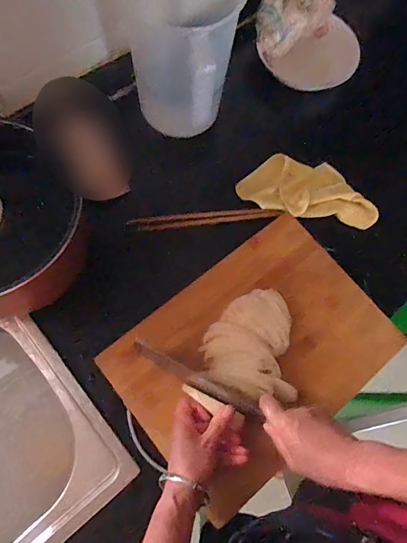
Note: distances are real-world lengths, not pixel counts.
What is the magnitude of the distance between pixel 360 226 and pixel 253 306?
0.761 ft

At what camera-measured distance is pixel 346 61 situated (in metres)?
0.687

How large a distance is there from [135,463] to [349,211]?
475 mm

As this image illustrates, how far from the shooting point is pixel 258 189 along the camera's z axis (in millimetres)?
591

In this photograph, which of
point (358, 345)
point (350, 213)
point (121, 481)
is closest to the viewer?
point (121, 481)

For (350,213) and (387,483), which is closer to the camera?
(387,483)

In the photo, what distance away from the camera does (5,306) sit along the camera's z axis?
52.2 cm

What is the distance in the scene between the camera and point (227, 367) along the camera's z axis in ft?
1.603

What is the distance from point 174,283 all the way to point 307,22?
19.69 inches

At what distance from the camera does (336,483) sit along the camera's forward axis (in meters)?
0.363

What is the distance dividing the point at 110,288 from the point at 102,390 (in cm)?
14.4

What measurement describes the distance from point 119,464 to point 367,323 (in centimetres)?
39.0

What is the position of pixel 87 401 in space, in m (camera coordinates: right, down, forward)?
(-0.152, 0.170, 0.498)

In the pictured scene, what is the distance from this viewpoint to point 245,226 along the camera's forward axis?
0.596 metres

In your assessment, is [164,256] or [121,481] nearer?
[121,481]

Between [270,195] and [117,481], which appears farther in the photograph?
[270,195]

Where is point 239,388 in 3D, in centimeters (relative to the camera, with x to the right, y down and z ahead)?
(4.5, 14.7, 48.1)

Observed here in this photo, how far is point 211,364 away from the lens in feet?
1.631

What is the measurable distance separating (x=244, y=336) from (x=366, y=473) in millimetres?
202

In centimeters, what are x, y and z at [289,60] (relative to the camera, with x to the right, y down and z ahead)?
(16.3, -39.7, 71.8)

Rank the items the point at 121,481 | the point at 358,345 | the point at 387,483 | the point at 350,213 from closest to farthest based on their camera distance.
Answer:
the point at 387,483 < the point at 121,481 < the point at 358,345 < the point at 350,213

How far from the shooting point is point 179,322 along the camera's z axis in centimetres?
52.3

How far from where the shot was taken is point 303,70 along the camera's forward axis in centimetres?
71.6
